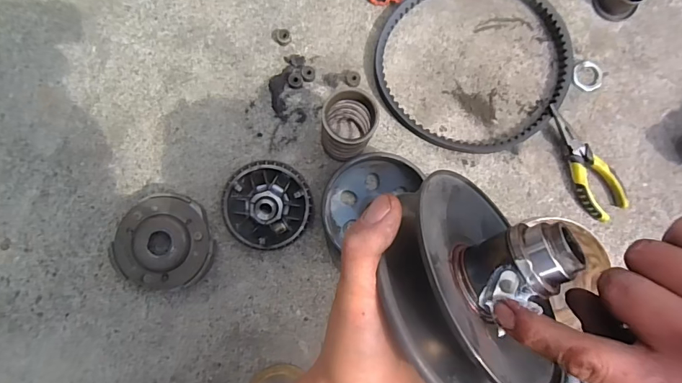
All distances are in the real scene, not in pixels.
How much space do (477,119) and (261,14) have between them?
0.308 metres

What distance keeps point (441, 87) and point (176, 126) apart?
1.103ft

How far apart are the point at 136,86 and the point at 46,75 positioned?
0.345ft

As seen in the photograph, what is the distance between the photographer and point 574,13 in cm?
55.7

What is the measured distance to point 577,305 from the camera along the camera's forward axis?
0.246 meters

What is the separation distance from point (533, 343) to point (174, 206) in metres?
0.401

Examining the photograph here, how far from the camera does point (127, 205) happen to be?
1.658ft

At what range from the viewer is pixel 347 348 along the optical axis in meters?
0.220

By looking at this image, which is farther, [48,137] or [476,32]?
[476,32]

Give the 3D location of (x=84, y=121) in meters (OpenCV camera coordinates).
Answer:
(-0.309, -0.085, 0.510)

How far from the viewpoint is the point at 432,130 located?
536 millimetres

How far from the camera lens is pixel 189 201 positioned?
49.1cm

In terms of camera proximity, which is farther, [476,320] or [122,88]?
[122,88]

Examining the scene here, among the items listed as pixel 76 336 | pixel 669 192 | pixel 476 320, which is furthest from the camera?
pixel 669 192

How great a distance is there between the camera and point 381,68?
526 mm

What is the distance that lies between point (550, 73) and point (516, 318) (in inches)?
17.11

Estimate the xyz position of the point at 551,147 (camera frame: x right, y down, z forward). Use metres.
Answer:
(0.269, -0.056, 0.542)

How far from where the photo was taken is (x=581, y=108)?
1.799 feet

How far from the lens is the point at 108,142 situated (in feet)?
1.676

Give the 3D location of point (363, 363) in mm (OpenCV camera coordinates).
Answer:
(12, 90, 222)

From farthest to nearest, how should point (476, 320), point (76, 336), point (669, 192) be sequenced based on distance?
point (669, 192), point (76, 336), point (476, 320)

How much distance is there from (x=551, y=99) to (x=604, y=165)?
0.104 metres

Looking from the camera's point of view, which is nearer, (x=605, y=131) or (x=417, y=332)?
(x=417, y=332)
